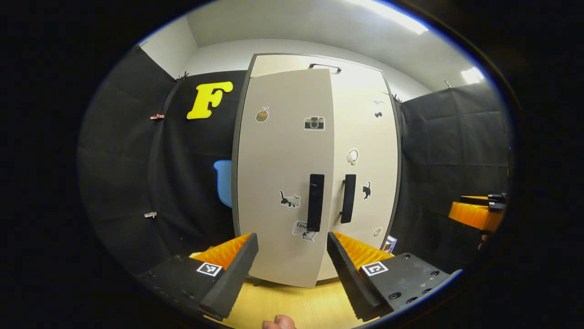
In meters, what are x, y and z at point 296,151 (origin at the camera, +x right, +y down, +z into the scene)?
(0.009, -0.033, 0.302)

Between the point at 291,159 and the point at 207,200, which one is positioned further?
the point at 207,200

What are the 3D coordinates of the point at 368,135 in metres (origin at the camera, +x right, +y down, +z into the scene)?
(0.211, -0.096, 0.352)

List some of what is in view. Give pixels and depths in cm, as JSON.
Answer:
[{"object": "tall pale-grey shoe cabinet", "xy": [360, 91], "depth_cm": 35.9}]

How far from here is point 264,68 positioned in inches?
16.08

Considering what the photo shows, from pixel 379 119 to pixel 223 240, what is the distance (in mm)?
1091

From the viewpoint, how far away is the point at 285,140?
31.1cm

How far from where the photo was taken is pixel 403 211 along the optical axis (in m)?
0.73

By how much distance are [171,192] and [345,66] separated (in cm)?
118.6

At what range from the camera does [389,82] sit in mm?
900

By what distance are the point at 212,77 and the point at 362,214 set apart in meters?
1.25

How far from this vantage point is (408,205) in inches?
28.15

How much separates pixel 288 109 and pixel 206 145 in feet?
2.22

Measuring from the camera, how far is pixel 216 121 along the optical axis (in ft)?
2.53

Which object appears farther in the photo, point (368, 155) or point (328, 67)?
point (328, 67)

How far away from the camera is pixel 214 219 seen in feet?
2.52

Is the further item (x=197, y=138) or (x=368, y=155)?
(x=197, y=138)

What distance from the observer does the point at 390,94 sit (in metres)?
0.38
